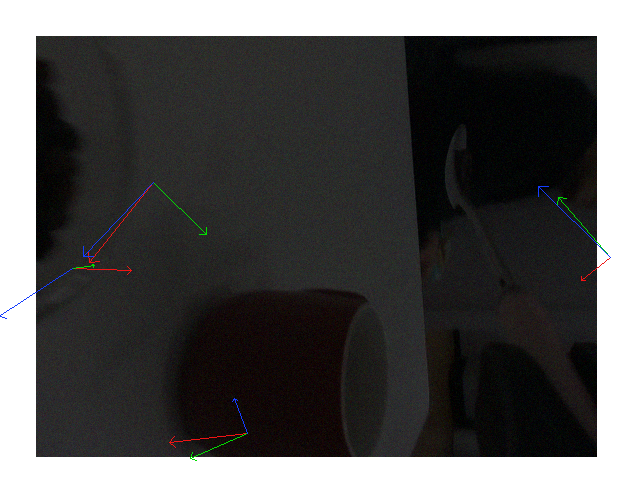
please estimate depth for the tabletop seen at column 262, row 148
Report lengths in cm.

37.9

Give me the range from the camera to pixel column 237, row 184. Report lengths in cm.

34.6

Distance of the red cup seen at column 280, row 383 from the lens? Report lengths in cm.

25.9

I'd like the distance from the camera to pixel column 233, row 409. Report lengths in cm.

26.7

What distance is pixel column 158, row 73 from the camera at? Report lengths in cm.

28.3

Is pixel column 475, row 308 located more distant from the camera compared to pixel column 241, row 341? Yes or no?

Yes

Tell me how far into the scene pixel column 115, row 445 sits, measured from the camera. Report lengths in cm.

24.6

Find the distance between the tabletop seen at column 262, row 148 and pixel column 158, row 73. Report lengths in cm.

10.6

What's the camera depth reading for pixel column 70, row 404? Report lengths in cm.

22.5

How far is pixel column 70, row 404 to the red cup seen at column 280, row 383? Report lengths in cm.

8.7

